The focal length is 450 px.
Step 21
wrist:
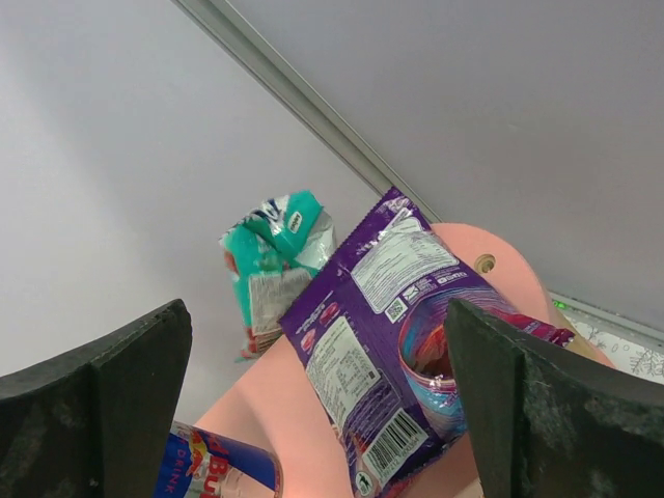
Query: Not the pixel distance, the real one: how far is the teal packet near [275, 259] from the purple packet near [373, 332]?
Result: 3.9 inches.
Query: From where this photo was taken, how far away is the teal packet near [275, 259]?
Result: 12.6 inches.
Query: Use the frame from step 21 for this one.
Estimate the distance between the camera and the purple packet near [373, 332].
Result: 9.9 inches.
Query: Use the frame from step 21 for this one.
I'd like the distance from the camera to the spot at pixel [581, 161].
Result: 13.4 inches.
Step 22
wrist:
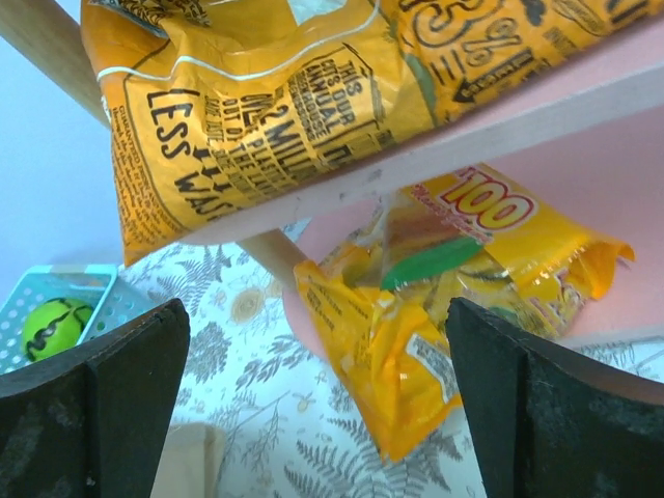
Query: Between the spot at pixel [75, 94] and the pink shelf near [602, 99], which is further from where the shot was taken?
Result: The spot at pixel [75, 94].
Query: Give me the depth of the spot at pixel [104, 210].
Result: 21.3 inches.
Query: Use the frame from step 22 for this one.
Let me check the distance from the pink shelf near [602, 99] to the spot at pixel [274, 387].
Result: 12.2 inches.
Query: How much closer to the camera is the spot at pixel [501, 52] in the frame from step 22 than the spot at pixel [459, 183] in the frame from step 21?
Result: 15.2 inches.
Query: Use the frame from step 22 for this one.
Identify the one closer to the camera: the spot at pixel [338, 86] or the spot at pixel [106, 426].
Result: The spot at pixel [106, 426].
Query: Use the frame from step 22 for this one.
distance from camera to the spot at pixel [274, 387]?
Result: 14.4 inches.
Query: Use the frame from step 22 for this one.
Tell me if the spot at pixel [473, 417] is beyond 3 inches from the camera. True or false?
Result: True.
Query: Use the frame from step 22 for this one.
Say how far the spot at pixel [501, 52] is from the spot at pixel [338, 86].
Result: 1.9 inches.
